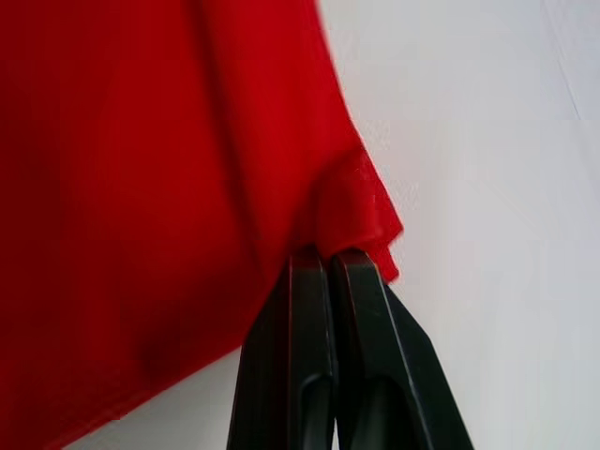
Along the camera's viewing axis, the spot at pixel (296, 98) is 10.0 cm out.
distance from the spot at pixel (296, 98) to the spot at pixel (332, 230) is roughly 4.0 cm
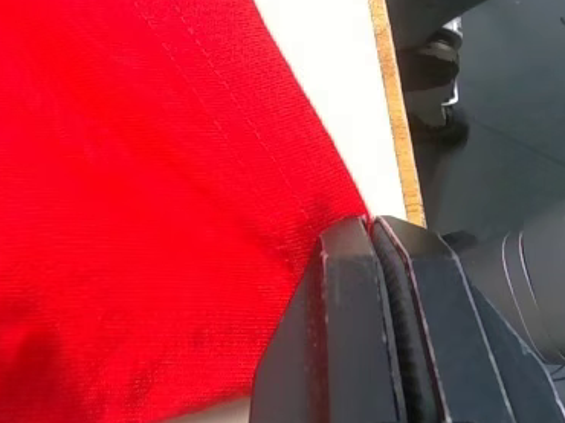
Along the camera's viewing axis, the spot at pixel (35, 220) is 10.4 cm out.
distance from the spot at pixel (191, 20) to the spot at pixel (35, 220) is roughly 4.4 cm
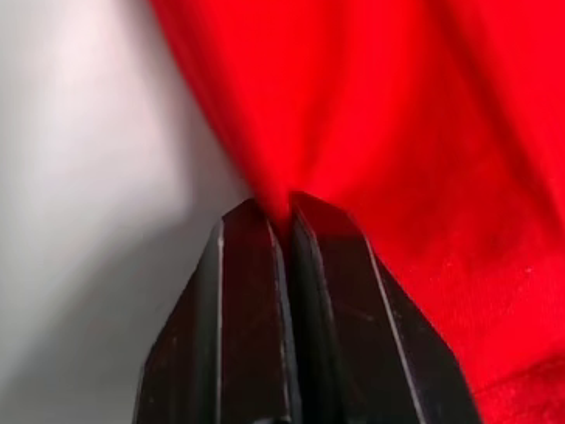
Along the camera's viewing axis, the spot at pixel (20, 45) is 8.6 cm out.
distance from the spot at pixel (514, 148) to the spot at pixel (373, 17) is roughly 3.3 cm
